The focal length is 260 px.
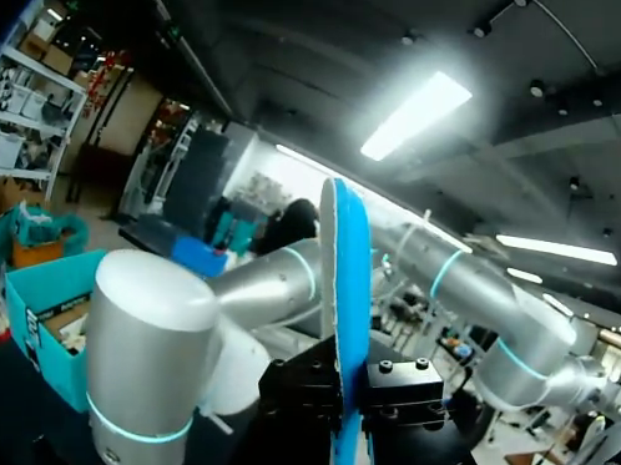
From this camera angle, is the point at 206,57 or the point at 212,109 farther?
the point at 212,109

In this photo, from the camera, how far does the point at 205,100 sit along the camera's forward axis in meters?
4.284

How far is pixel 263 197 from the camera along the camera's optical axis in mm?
4676

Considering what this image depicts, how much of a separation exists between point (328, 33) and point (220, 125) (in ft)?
9.679

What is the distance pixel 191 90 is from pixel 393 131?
3.964 meters

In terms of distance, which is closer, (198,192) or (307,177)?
(198,192)

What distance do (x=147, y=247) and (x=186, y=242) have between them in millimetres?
264

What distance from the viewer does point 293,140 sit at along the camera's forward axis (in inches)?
181.22

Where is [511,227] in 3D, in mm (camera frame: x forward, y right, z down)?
(3697, 3545, -129)

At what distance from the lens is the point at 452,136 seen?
277.2 centimetres

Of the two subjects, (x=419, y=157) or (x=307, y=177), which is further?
(x=307, y=177)

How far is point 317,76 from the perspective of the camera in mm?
3094

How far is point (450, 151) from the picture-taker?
2.923 meters

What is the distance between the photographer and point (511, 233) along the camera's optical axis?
3773mm

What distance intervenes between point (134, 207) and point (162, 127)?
4.942ft

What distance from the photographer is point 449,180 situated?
3.772 m

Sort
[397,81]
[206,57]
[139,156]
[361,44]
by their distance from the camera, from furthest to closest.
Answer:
[139,156]
[206,57]
[397,81]
[361,44]

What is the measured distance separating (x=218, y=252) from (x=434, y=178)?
12.342ft

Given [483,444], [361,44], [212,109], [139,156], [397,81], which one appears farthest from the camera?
[212,109]

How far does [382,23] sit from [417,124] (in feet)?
3.521

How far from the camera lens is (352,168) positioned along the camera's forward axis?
4.594 metres

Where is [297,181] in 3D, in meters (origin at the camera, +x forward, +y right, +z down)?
(4.720, -0.247, -0.921)

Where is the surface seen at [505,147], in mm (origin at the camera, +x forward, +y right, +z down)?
(2000, 1897, -886)
